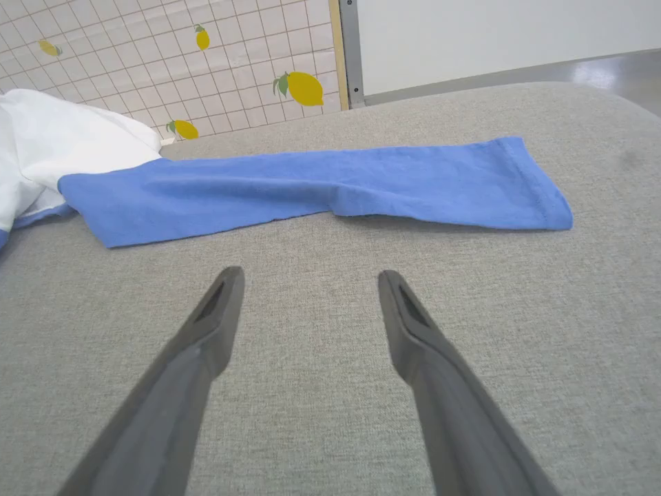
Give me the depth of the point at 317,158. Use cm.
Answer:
29.8 cm
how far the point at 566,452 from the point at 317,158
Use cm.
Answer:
24.9 cm
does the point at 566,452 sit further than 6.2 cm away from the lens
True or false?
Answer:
True
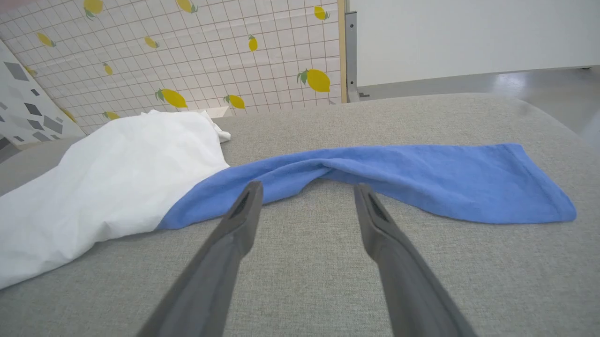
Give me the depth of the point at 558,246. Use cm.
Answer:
18.0 cm
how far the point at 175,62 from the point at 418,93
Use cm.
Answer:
100.3 cm
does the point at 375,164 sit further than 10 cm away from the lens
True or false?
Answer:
True
